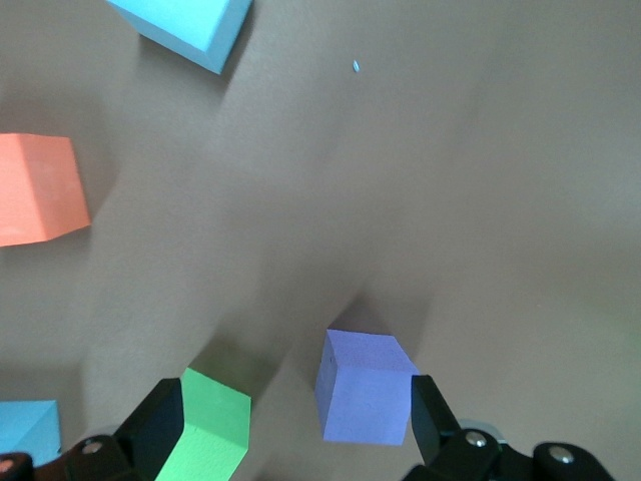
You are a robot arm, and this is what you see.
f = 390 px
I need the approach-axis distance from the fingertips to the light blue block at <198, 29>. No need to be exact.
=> Roughly 67 millimetres
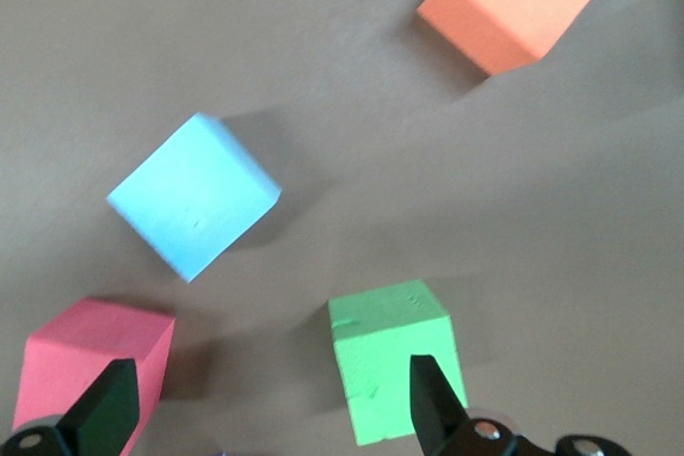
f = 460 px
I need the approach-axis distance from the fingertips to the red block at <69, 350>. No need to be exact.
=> Roughly 69 millimetres
